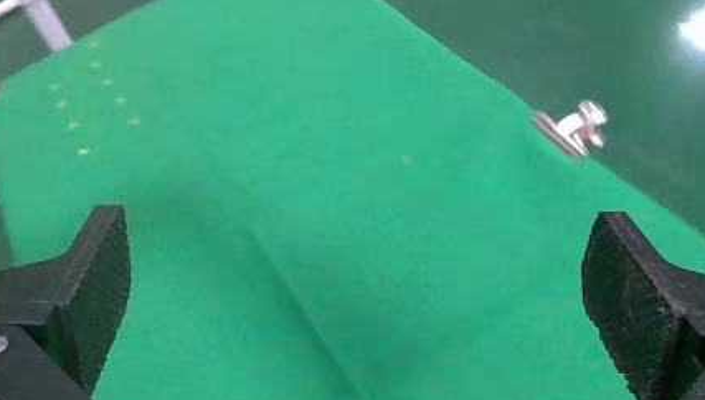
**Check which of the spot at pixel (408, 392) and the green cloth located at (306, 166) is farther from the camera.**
green cloth located at (306, 166)

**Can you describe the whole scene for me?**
A bright green cloth is spread over a darker green surface, with a shiny metal clip on its edge at the upper right. Two dark gripper fingers reach in from the lower left and lower right, and nothing is held between them.

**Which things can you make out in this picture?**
I can see a green cloth, a silvery metal clip, two dark gripper fingers, a darker green surface and part of a pale object in the top left corner.

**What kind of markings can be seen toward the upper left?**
There is a cluster of small, pale yellowish marks there.

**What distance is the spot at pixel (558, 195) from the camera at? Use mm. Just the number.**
723

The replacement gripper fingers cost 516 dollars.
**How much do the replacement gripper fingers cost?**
The replacement gripper fingers cost 516 dollars.

